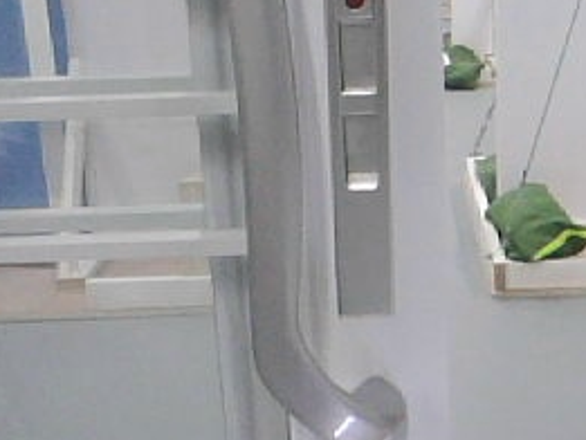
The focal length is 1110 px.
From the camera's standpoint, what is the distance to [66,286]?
546 mm

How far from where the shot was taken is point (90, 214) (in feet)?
1.743

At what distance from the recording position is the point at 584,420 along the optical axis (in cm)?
211.5

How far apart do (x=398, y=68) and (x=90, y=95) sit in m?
0.141

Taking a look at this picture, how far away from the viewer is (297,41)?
0.488m

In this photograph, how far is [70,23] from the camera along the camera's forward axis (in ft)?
1.661

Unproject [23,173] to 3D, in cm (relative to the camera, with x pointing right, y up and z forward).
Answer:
(-12.6, 2.1, 53.0)

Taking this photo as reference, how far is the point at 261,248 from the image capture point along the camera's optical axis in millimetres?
455

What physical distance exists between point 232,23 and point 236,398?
18.9cm

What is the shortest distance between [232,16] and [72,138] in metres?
0.118

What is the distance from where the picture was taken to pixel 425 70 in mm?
490

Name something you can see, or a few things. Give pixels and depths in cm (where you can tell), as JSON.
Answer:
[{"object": "handle", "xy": [266, 115], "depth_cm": 44.2}, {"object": "lock plate", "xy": [362, 66], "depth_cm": 49.0}, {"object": "green bag", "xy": [535, 221]}]

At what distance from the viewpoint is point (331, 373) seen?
20.70 inches

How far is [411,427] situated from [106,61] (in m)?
0.223

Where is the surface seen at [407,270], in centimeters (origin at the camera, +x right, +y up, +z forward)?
(5.3, -2.3, 51.2)
